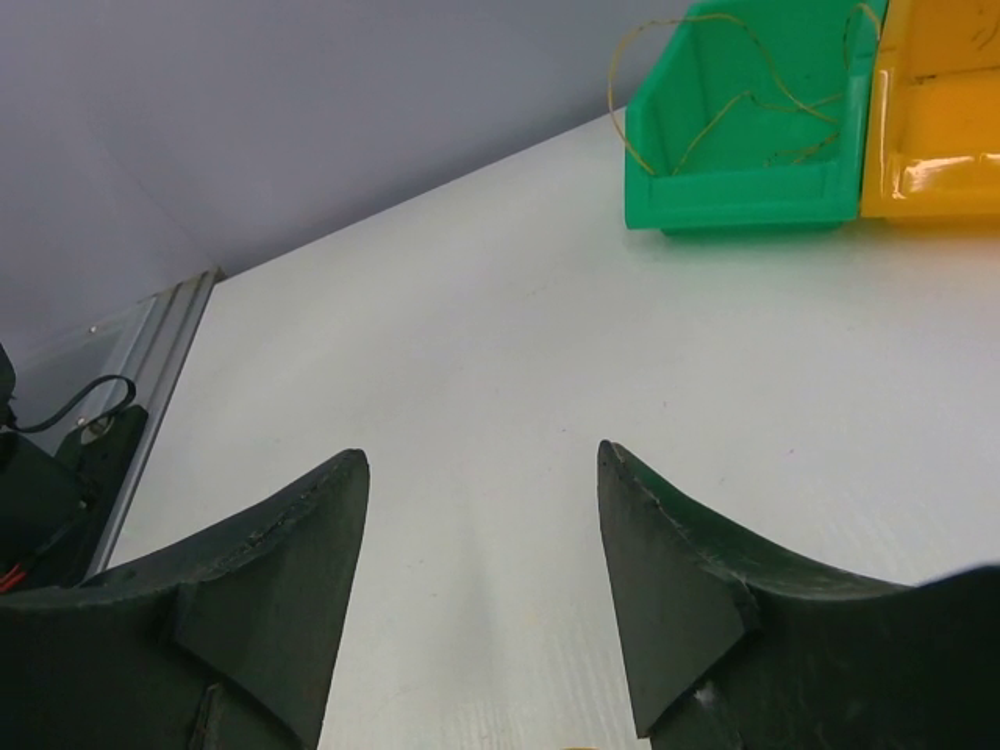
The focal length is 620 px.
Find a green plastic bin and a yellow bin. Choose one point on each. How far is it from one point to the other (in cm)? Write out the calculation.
Green plastic bin: at (735, 183), depth: about 32.6 cm
Yellow bin: at (932, 157), depth: about 28.1 cm
Offset in the image plane: about 7.4 cm
Depth offset = 32.6 - 28.1 = 4.5 cm
Total distance = sqrt(offset in the image plane^2 + depth offset^2) = sqrt(7.4^2 + 4.5^2) = 8.7 cm
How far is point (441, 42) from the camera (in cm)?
49.6
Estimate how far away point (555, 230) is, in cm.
43.6
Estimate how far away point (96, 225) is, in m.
0.555
